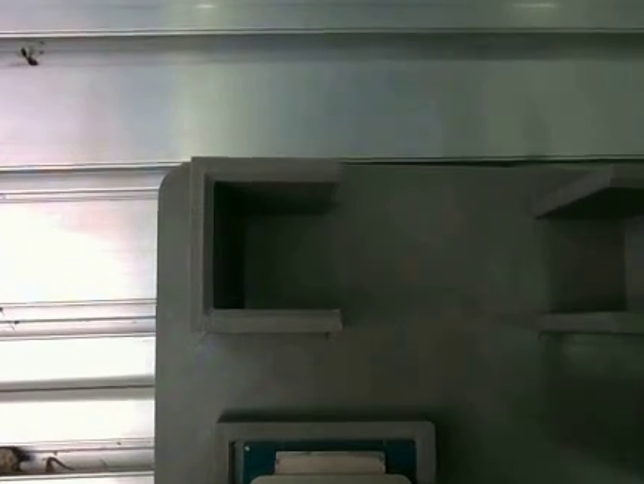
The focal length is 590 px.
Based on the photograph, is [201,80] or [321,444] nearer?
[321,444]

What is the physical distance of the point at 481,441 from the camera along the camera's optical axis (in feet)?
0.539

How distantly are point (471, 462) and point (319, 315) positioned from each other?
7.3 cm

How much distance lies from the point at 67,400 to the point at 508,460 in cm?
12.7

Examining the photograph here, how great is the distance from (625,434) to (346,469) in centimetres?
8.4

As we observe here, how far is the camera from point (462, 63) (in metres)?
0.184

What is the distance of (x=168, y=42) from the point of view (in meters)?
0.179

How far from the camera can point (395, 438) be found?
151mm

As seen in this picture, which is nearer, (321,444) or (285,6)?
(321,444)

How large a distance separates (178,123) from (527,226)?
10.6cm

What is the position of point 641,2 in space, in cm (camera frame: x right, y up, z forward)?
(9.9, 7.4, 19.2)

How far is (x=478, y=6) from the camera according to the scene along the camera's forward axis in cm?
18.8

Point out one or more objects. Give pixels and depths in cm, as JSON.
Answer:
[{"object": "grey moulded holder plate", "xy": [493, 371], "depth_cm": 16.7}]

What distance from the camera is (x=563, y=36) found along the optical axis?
0.621 feet

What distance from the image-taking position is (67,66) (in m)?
0.176

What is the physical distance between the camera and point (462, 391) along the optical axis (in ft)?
0.543

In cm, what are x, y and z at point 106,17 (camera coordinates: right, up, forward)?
(-6.4, 6.7, 17.8)
